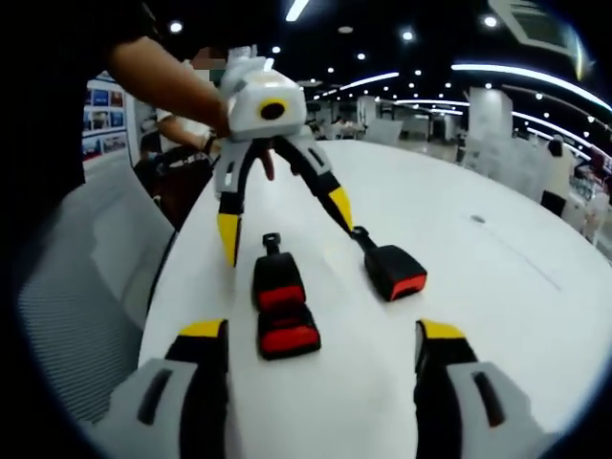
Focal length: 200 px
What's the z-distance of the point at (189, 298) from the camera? roughly 20.6 cm
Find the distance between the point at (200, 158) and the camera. roughly 95.6 cm
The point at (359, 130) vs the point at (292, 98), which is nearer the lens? the point at (292, 98)
